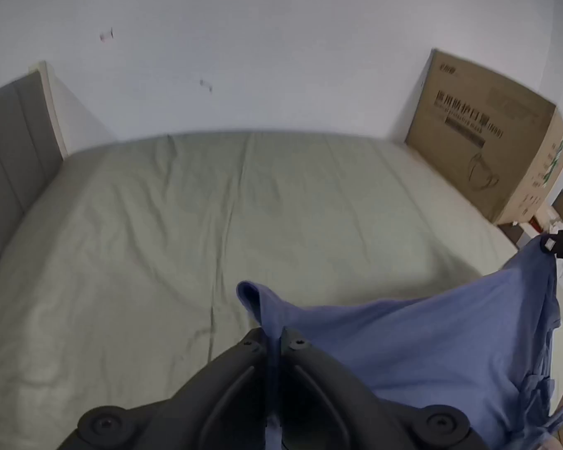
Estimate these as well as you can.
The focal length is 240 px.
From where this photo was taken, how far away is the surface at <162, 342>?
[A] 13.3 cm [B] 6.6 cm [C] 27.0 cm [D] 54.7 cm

C

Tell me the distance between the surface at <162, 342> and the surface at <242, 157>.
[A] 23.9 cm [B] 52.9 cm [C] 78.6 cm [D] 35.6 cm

B

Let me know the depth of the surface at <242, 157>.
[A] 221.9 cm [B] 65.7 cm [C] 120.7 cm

B

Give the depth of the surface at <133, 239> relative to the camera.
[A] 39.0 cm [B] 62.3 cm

A

